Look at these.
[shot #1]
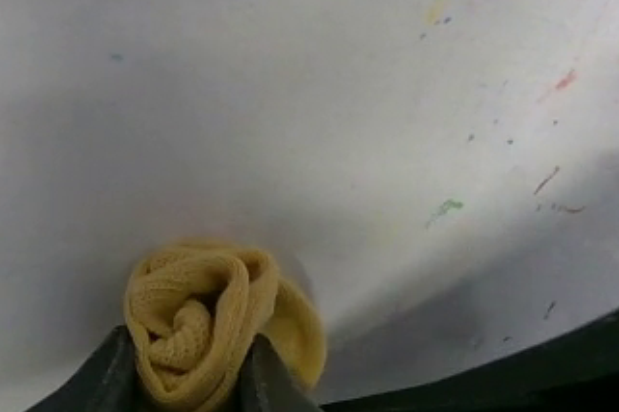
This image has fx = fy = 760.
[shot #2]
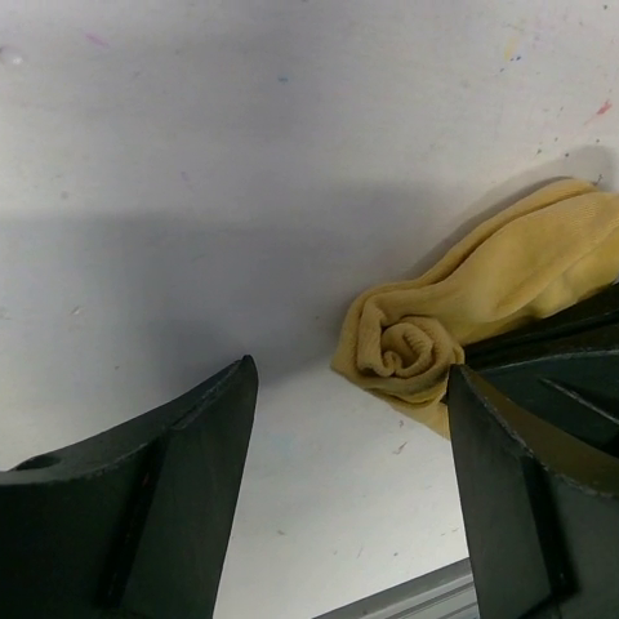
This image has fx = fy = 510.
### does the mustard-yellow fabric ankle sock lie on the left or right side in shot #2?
right

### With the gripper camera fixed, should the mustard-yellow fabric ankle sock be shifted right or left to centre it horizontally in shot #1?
right

